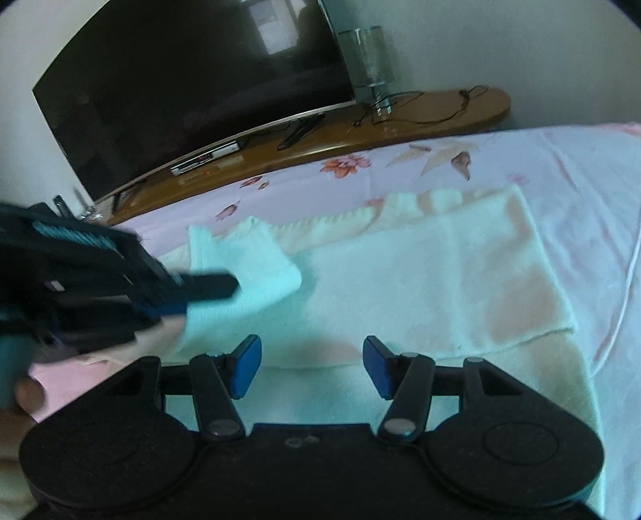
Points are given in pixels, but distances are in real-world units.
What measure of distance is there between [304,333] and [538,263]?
0.171m

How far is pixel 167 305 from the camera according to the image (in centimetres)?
13.3

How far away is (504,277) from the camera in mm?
168

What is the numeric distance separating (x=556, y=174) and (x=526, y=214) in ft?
0.400

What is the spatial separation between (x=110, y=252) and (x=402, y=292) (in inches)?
6.71

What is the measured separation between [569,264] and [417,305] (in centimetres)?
13.1

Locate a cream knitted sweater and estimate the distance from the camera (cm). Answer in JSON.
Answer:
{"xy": [421, 280], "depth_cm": 19.4}

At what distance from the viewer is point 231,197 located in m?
0.416

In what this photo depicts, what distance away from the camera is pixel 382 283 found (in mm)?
205

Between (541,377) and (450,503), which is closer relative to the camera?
(450,503)

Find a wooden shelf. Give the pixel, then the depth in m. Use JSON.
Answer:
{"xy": [441, 116], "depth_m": 0.649}

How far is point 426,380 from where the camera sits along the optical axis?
0.253ft

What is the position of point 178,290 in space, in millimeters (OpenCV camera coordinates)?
(-66, 9, 134)

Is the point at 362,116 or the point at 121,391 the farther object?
the point at 362,116

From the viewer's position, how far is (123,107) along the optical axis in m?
0.753

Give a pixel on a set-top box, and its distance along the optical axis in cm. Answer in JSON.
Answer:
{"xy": [208, 156], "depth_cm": 90.0}

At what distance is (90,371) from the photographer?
0.237 m

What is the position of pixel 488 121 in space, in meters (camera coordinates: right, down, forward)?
(0.438, -0.382, 0.590)

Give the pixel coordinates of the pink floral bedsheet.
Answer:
(581, 180)

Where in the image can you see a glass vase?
[367, 52]

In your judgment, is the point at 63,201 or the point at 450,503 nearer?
the point at 450,503

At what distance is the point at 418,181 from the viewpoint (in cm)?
30.0

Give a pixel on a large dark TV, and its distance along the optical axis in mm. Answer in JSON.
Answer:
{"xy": [180, 88], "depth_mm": 717}
